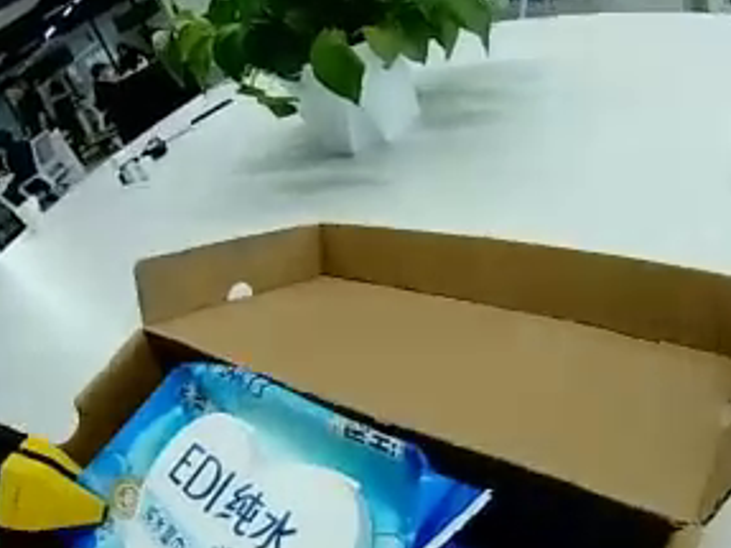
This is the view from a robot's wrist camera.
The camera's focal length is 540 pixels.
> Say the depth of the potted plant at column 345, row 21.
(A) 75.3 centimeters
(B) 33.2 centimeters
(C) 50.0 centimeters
(C)
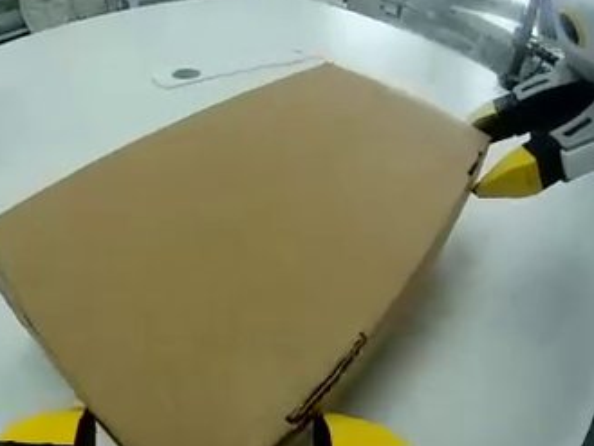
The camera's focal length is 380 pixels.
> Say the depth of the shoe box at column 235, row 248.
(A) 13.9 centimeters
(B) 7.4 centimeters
(A)
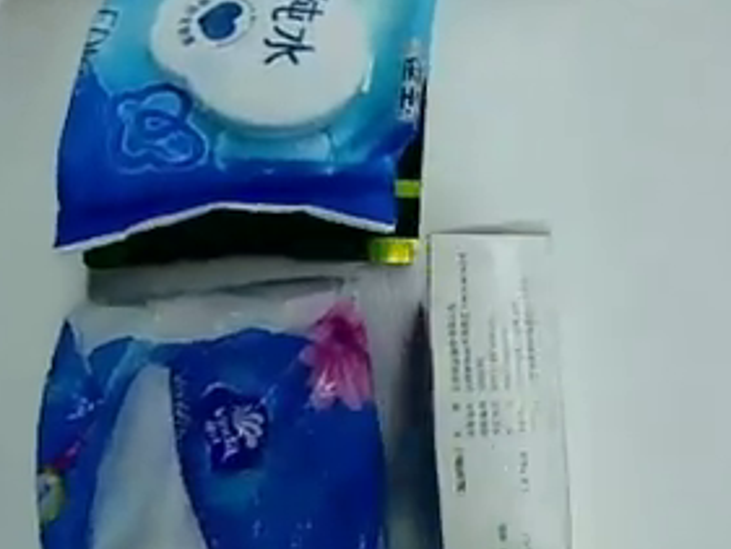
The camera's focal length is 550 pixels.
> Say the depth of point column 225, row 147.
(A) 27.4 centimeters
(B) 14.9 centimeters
(B)
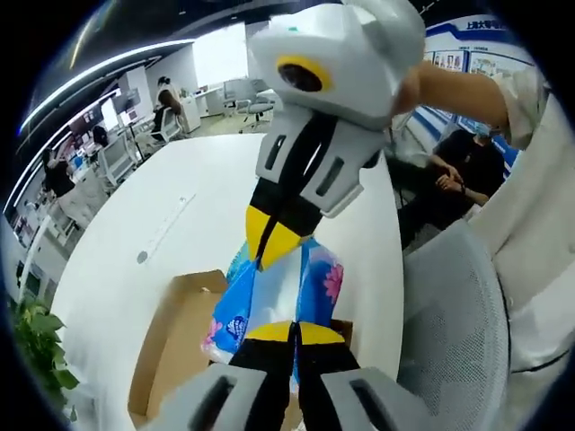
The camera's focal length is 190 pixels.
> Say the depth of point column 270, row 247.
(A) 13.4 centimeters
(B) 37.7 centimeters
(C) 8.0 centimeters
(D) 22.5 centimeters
(A)
